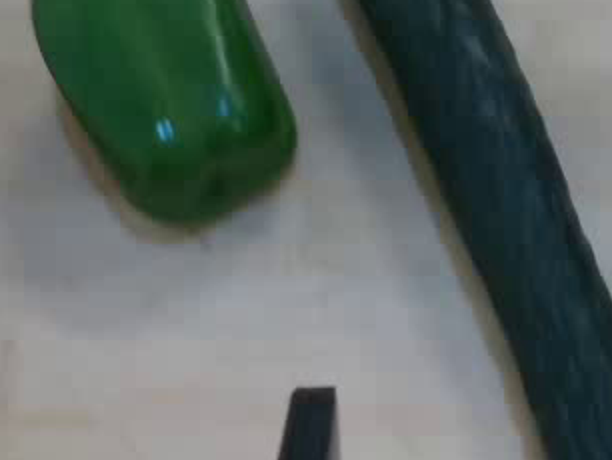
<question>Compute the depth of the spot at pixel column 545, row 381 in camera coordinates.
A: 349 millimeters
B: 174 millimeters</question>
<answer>A</answer>
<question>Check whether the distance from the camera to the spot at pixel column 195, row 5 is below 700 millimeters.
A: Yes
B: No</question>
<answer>A</answer>
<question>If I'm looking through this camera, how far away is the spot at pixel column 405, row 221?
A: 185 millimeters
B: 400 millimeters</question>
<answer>B</answer>
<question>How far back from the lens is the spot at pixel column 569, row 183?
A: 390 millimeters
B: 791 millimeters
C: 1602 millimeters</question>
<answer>A</answer>
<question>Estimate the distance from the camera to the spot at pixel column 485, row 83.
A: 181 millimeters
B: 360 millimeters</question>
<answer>B</answer>
